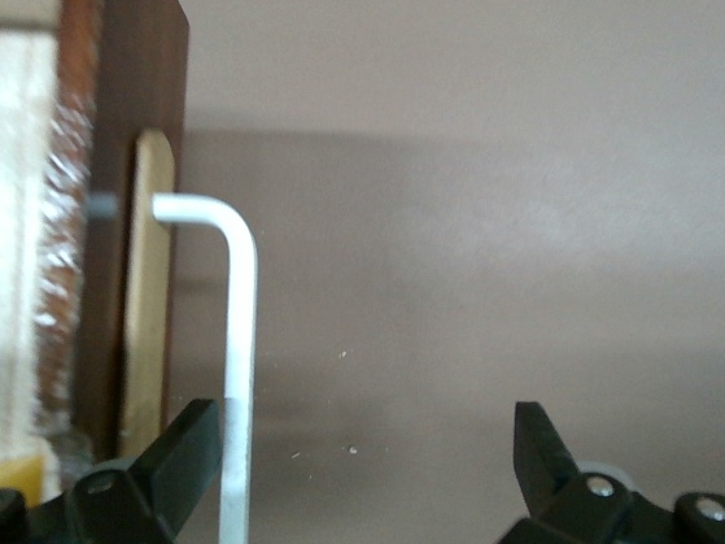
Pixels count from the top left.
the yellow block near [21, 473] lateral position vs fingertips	left: 3.4 inches
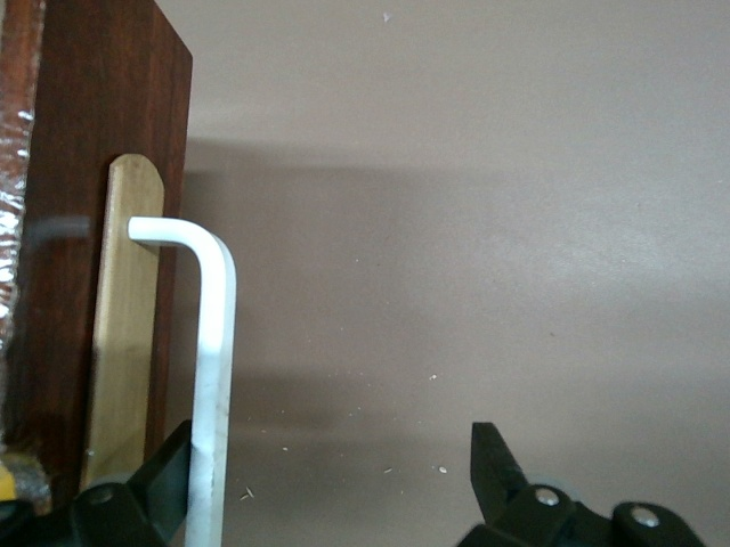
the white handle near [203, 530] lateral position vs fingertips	left: 1.5 inches
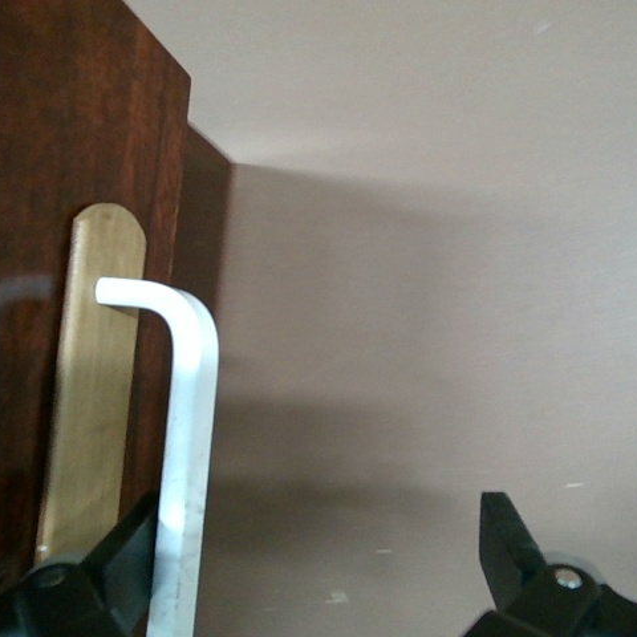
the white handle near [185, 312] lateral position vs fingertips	left: 1.5 inches
